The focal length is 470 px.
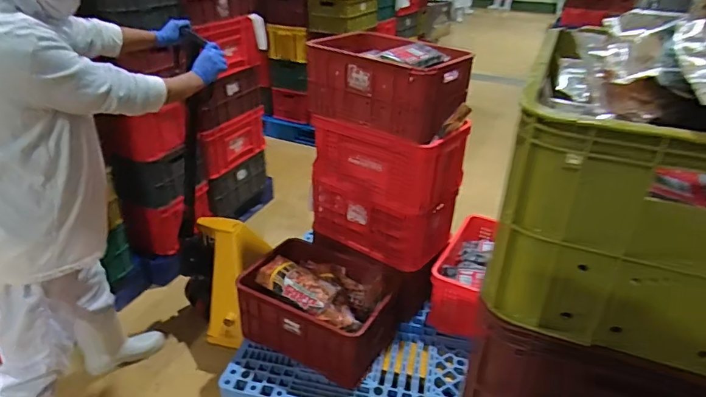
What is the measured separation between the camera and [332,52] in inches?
61.54

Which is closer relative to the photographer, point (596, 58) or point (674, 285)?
point (674, 285)

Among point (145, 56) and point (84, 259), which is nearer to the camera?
point (84, 259)

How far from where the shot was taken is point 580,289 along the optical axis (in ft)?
1.553

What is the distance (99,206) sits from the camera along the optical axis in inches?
49.91

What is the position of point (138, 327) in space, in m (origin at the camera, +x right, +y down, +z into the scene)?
(-0.912, 0.550, 1.991)

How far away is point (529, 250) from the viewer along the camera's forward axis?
47.7cm

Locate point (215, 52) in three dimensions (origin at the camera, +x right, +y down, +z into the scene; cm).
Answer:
(-41.4, -44.2, 141.4)

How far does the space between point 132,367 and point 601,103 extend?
5.902 ft

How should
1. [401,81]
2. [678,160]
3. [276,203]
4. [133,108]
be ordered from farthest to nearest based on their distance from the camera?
1. [276,203]
2. [401,81]
3. [133,108]
4. [678,160]

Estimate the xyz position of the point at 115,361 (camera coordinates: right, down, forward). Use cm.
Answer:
(-88.2, 60.6, 173.9)

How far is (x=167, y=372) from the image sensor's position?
1.748 metres

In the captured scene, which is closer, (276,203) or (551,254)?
(551,254)

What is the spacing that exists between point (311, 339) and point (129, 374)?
73.6 centimetres

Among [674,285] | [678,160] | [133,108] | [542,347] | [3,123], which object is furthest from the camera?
[133,108]

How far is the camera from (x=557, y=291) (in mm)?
484

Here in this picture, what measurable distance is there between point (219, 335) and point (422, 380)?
745 millimetres

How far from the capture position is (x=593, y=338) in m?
0.495

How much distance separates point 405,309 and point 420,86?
0.854 metres

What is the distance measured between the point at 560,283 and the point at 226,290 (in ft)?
4.843

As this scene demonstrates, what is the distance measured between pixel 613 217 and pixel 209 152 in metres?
2.114

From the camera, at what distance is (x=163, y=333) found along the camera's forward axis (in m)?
1.884

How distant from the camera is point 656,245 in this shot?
0.420 metres
